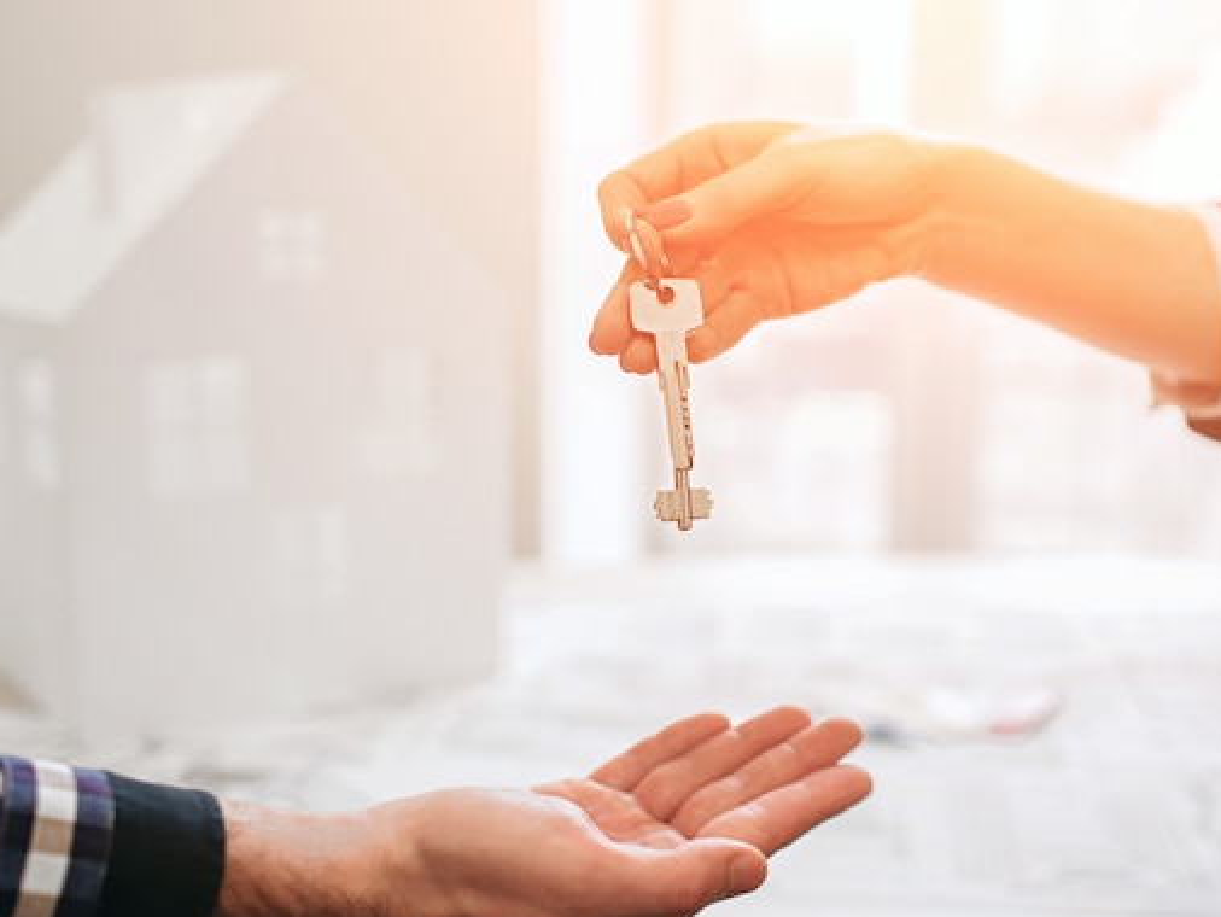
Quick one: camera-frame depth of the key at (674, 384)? About 91.6 centimetres.
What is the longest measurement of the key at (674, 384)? I'd guess 9.4 centimetres.
